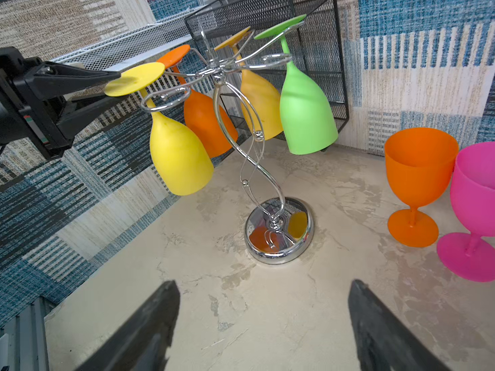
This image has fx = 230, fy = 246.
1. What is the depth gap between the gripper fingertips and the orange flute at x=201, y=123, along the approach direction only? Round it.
0.32 meters or so.
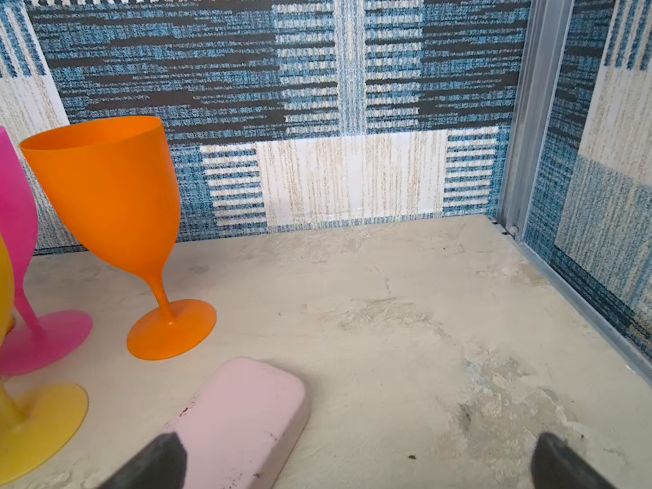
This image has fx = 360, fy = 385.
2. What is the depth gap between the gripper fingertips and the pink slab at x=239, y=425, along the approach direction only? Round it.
0.09 meters or so.
